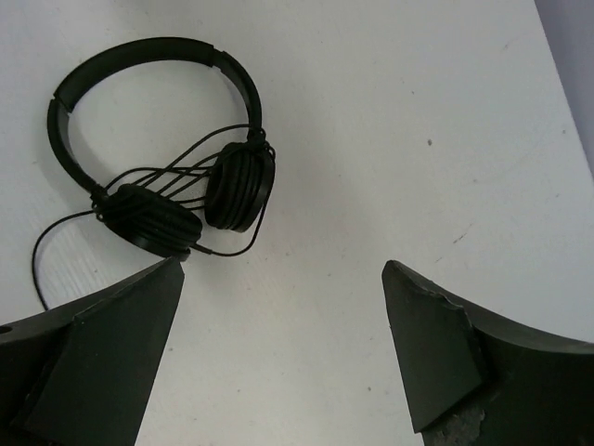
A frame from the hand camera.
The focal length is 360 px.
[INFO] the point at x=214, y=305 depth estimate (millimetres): 323
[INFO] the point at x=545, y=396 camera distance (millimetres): 59
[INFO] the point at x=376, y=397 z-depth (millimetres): 378
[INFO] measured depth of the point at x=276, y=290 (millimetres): 341
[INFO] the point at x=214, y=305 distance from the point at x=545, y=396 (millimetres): 290
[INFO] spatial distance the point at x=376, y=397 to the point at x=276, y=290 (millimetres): 161
